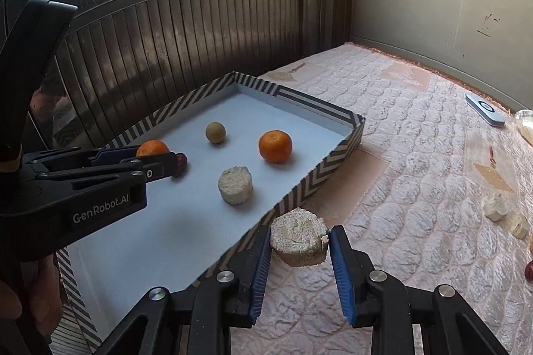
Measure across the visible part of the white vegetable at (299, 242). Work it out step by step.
Actual size ≈ 3.2 cm
Endpoints: (299, 208), (299, 266)
Size in pixels = 266 − 208 = 58 px
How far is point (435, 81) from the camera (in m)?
0.424
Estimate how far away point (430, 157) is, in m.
0.250
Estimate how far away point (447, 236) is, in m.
0.178
